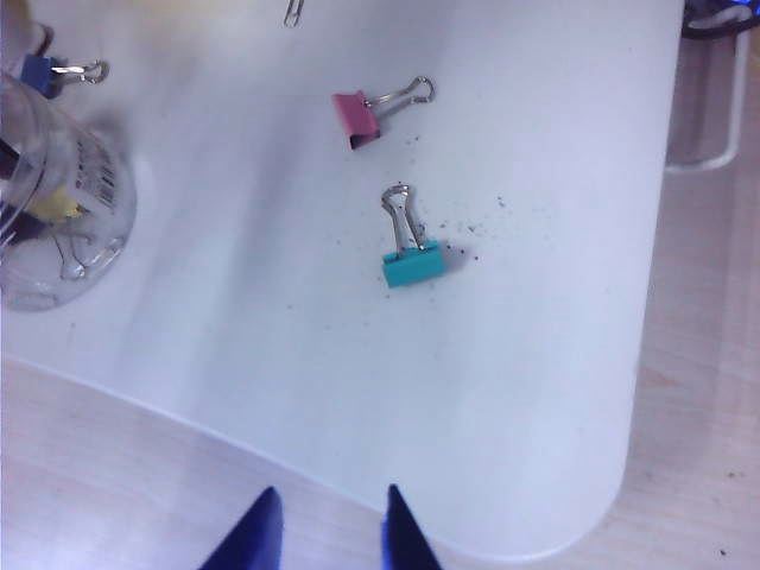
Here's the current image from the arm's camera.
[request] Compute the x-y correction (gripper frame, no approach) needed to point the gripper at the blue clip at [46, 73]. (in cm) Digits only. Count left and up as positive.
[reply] [19.2, 2.2]
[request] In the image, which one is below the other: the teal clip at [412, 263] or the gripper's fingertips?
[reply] the gripper's fingertips
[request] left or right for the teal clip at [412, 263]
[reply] right
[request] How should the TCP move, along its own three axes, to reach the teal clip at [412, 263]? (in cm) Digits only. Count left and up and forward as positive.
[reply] [-1.7, -3.0, 13.8]
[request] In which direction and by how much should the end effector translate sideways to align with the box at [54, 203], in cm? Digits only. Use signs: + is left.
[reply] 14.9
